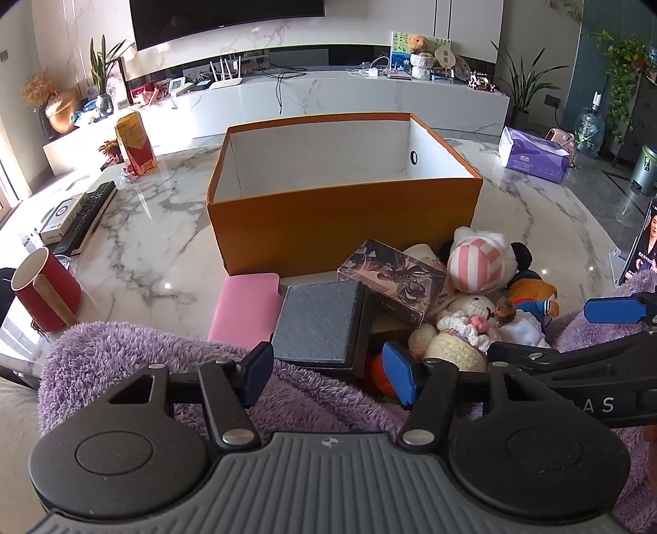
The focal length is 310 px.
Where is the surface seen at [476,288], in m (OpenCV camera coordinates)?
(0.142, 0.014, 0.270)

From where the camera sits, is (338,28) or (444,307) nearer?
(444,307)

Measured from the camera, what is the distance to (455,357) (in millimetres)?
213

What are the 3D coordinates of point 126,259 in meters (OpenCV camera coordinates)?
(-0.306, -0.022, 0.391)

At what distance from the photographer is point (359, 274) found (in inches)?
10.65

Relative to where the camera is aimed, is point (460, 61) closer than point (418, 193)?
No

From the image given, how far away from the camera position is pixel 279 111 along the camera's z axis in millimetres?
1627

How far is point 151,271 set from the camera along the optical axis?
373mm

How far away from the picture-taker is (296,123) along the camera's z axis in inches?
16.65

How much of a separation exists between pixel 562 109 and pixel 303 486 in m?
2.915

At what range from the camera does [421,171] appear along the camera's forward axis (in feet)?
1.472

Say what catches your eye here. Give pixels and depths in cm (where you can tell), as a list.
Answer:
- card box [392, 281]: 26.4 cm
- orange box [345, 224]: 31.4 cm
- grey box [318, 325]: 23.3 cm
- bench [136, 247]: 40.9 cm
- pink case [246, 304]: 31.0 cm
- red cup [43, 294]

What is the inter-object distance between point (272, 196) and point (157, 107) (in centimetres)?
186.4

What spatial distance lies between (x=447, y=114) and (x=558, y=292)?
171.3 centimetres

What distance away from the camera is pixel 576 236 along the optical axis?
41.5 cm

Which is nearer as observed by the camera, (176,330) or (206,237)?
(176,330)

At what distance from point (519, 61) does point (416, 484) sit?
247.9 centimetres

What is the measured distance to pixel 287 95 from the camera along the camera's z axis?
1.551 meters
